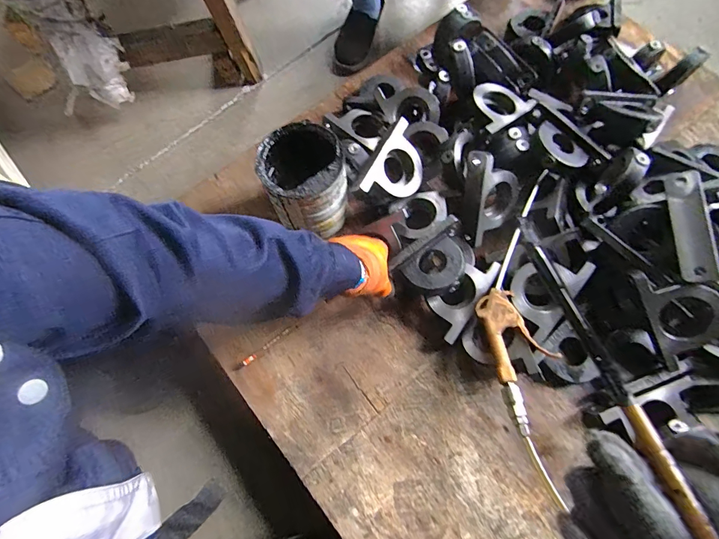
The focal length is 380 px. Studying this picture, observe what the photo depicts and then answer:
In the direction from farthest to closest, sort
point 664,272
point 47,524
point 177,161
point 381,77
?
point 177,161 → point 381,77 → point 664,272 → point 47,524

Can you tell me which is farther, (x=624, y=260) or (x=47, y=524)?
(x=624, y=260)

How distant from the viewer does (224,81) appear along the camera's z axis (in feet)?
2.939

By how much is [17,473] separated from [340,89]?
75.8 centimetres

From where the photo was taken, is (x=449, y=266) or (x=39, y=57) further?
(x=39, y=57)

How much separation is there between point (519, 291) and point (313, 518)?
1.816 feet

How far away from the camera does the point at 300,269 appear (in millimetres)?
386

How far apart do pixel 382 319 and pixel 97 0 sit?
4.190 feet

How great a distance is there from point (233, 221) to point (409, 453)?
41.8cm

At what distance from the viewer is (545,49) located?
70.3cm

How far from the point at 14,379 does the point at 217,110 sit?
835mm

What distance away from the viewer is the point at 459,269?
0.563 meters

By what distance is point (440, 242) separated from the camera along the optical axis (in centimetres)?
59.8

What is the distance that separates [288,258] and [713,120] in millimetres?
891

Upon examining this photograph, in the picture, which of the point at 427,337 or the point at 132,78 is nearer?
the point at 427,337

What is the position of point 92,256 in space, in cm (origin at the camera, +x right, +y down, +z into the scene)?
(-17.2, -0.8, 24.4)

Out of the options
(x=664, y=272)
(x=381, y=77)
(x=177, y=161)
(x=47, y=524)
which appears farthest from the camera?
(x=177, y=161)

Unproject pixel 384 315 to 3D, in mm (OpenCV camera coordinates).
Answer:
(42, 76, 626)

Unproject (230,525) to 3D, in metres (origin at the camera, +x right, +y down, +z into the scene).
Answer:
(-0.213, 0.424, 0.630)

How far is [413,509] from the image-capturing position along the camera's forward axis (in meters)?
0.538

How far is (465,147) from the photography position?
65.5cm

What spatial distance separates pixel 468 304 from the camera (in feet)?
1.939

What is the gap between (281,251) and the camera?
36.8cm
